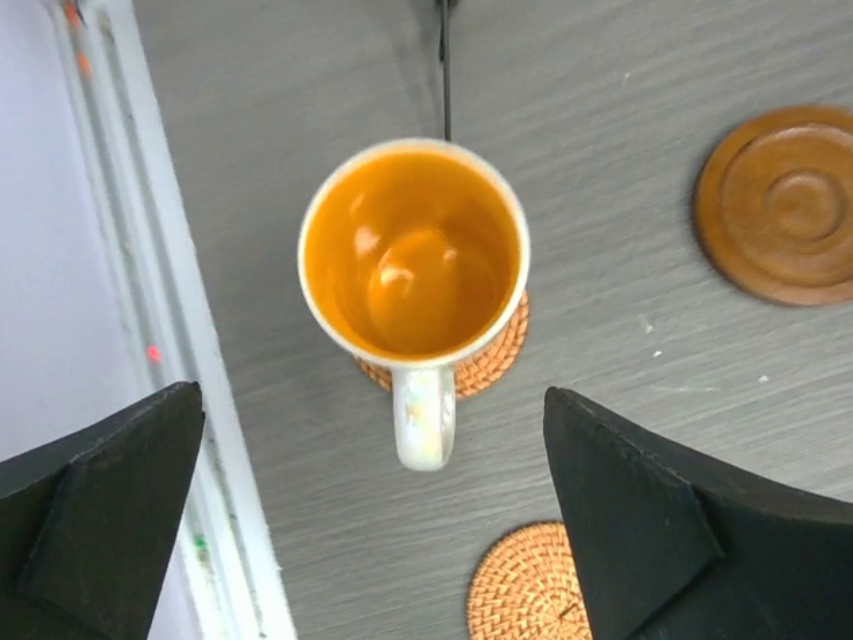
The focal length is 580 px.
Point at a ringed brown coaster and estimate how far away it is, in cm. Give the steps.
Location: (807, 192)
Edge pixels: (809, 107), (809, 305)
Size in pixels = 305 − 107 = 198 px
Actual size ≈ 10.9 cm
Distance = focal length × actual size / size in pixels = 580 × 10.9 / 198 = 31.9 cm
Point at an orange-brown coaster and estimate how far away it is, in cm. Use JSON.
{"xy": [526, 600], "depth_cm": 31.6}
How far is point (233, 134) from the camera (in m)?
0.377
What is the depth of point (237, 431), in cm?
35.8
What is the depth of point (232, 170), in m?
0.375
